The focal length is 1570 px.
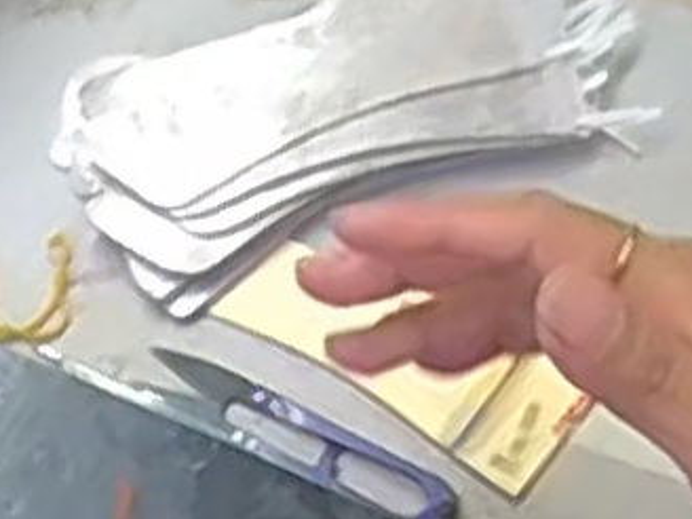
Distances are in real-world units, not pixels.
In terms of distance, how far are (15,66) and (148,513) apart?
6.64 inches

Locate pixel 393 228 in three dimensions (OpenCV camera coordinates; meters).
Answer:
(0.010, -0.007, 0.349)

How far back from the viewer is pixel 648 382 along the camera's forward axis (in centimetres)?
32.7

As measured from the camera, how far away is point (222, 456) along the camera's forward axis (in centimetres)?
45.5

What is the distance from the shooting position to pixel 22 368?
46.0cm

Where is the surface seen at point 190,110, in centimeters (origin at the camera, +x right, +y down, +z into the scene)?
(-4.9, -4.7, 50.1)

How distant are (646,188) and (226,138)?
0.463 feet

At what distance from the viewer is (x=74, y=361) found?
0.49 m

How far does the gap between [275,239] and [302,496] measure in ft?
0.29

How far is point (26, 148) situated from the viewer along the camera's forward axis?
51.4 cm

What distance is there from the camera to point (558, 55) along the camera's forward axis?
0.53 metres

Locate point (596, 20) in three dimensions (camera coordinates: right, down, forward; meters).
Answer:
(0.082, -0.080, 0.541)

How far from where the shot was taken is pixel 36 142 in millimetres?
515

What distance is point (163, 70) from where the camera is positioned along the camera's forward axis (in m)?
0.51

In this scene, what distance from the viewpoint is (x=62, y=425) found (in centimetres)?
45.5

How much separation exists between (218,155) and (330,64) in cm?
4.8

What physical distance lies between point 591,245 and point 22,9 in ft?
0.86

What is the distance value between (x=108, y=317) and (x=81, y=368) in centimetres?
1.9
